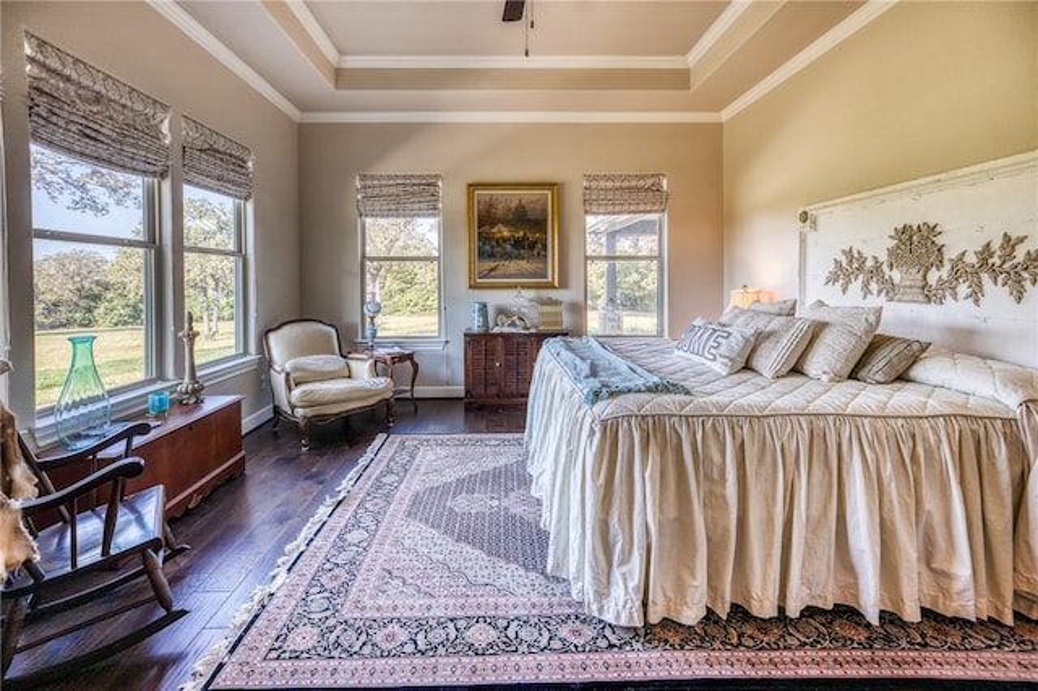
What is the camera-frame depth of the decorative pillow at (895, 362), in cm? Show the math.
Opposite edges: (849, 377), (930, 344)
Real span across the view ≈ 41.4 cm
Apparent span = √((930 - 849)² + (377 - 344)²) = 87 px
Focal length ≈ 490 px
Depth = focal length · real span / apparent span = 490 · 41.4 / 87 = 233.2 cm
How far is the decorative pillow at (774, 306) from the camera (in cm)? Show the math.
Opposite edges: (747, 307), (796, 307)
Real span across the view ≈ 32.1 cm
Apparent span = 796 - 747 = 49 px
Depth = focal length · real span / apparent span = 490 · 32.1 / 49 = 321.0 cm
